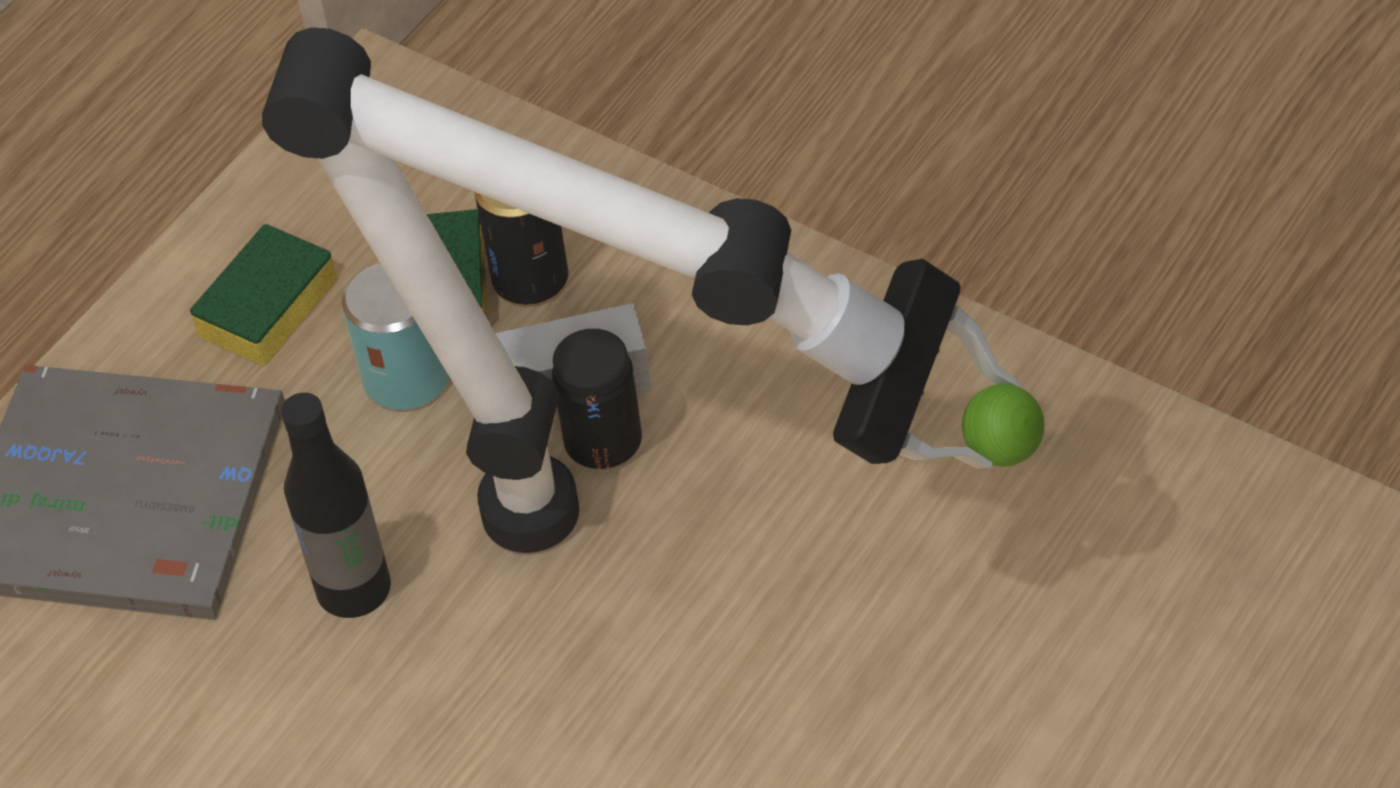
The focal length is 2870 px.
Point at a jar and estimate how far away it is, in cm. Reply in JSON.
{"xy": [596, 399], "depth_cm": 223.8}
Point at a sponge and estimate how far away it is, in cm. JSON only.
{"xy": [263, 294], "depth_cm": 240.3}
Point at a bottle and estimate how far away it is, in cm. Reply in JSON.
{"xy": [332, 515], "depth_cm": 213.4}
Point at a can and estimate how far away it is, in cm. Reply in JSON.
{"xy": [389, 344], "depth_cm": 229.0}
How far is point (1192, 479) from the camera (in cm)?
226.9
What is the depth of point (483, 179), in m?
1.931
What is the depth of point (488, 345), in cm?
210.9
